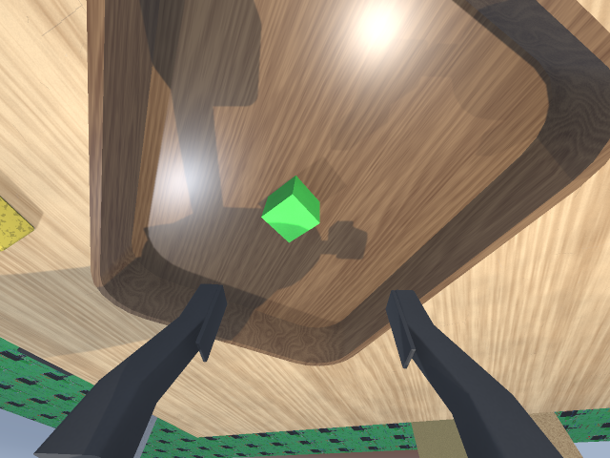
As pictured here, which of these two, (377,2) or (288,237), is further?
(288,237)

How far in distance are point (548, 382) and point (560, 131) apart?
0.374 metres

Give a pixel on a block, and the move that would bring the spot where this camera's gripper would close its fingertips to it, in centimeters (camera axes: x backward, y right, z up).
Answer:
(292, 210), offset (-4.1, -0.9, 4.2)

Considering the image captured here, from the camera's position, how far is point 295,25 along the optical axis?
4.81 inches

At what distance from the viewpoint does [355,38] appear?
124mm

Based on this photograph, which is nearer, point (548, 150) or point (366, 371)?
point (548, 150)

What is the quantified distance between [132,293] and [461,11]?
286 mm

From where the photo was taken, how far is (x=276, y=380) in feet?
1.203

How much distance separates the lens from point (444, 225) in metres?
0.188

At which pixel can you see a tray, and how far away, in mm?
[359,127], 149 mm

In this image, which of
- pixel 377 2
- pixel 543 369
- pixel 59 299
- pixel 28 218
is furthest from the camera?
pixel 543 369

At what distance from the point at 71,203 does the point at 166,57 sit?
145 mm

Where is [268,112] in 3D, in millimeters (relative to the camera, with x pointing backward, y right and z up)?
(-146, -21, 68)

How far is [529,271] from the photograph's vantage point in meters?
0.216

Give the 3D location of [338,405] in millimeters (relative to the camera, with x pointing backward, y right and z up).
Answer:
(-414, 56, -293)

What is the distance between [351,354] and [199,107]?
0.760ft

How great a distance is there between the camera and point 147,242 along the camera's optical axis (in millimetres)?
212

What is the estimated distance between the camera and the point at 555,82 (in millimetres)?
128

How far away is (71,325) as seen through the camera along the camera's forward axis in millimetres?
303
